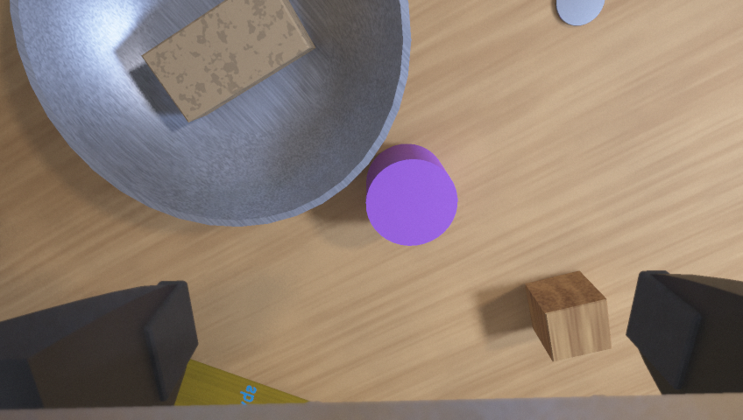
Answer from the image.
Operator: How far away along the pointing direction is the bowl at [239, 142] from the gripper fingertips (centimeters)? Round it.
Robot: 12 centimeters.
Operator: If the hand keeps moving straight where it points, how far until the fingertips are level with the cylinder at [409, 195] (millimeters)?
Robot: 94 millimeters.
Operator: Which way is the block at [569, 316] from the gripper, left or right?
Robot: Right.
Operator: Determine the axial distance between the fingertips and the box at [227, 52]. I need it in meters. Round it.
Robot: 0.10 meters.
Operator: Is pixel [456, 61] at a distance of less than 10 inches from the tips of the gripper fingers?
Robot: Yes.
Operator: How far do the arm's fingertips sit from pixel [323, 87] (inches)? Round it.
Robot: 5 inches.
